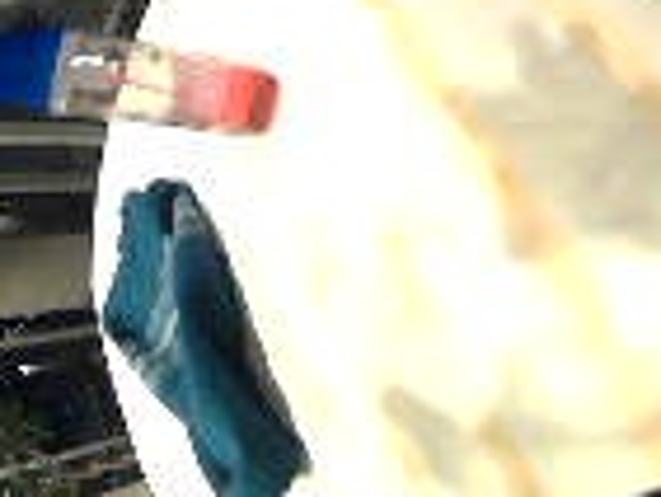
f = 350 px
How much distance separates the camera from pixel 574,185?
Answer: Roughly 4.2 in from the viewpoint.
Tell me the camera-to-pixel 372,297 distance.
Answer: Looks like 7.4 in.
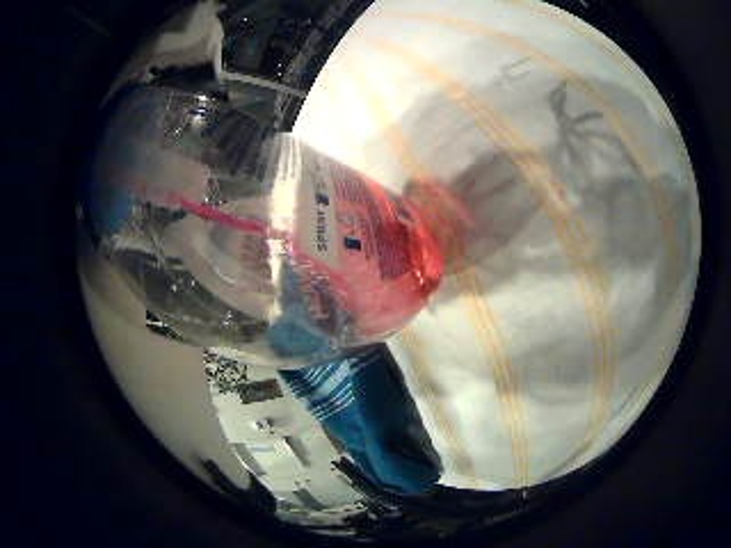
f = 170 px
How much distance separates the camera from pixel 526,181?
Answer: Roughly 3.1 in from the viewpoint.
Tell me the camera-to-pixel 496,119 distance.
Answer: Looks like 3.5 in.
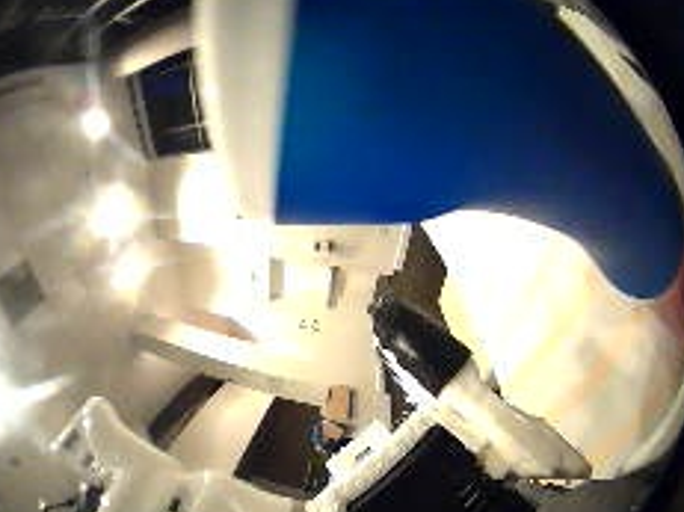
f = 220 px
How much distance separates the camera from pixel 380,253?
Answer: Roughly 126.1 in from the viewpoint.
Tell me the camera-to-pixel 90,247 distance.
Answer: Looks like 73.5 in.
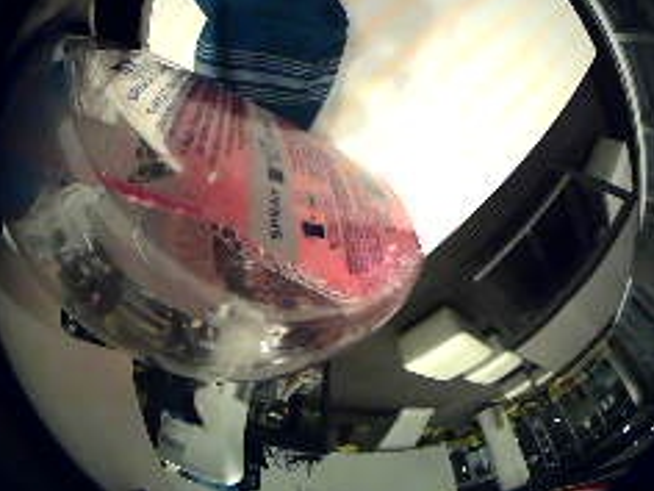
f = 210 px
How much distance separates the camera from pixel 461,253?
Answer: Roughly 43.9 in from the viewpoint.
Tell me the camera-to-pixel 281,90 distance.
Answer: Looks like 9.4 in.
